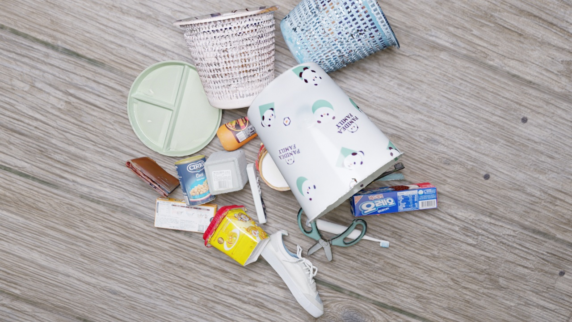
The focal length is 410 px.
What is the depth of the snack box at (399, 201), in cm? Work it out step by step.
Edge pixels: (350, 204), (436, 194)
Physical span across the view ≈ 21.6 cm
Span in pixels = sqrt((436 - 350)^2 + (204 - 194)^2) = 87 px
Depth = focal length * physical span / span in pixels = 410 * 21.6 / 87 = 101.8 cm
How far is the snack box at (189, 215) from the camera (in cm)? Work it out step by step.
Edge pixels: (155, 209), (213, 216)
Physical span across the view ≈ 15.1 cm
Span in pixels = sqrt((213 - 155)^2 + (216 - 209)^2) = 58 px
Depth = focal length * physical span / span in pixels = 410 * 15.1 / 58 = 106.7 cm
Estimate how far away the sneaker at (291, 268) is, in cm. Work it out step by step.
Edge pixels: (268, 241), (323, 311)
Physical span across the view ≈ 22.7 cm
Span in pixels = sqrt((323 - 268)^2 + (311 - 241)^2) = 89 px
Depth = focal length * physical span / span in pixels = 410 * 22.7 / 89 = 104.6 cm
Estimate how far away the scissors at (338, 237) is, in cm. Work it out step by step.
Edge pixels: (297, 220), (365, 232)
Physical span across the view ≈ 17.4 cm
Span in pixels = sqrt((365 - 297)^2 + (232 - 220)^2) = 69 px
Depth = focal length * physical span / span in pixels = 410 * 17.4 / 69 = 103.4 cm
